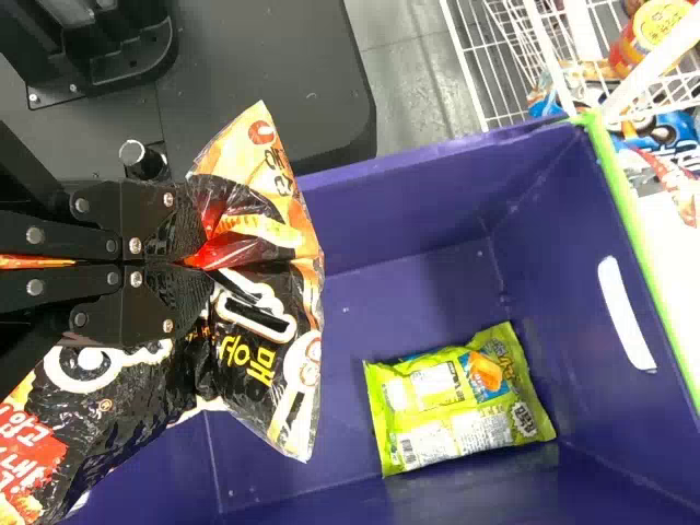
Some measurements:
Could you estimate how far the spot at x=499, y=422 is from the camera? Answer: Looks like 38.6 centimetres.
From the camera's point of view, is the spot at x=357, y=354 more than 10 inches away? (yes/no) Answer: Yes.
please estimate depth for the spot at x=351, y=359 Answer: I'd say 42.3 centimetres.
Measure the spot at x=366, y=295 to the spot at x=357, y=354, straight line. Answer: 5.9 centimetres
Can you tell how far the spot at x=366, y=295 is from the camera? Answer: Looks like 43.6 centimetres.
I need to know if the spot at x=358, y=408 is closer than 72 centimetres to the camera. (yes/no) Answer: Yes.
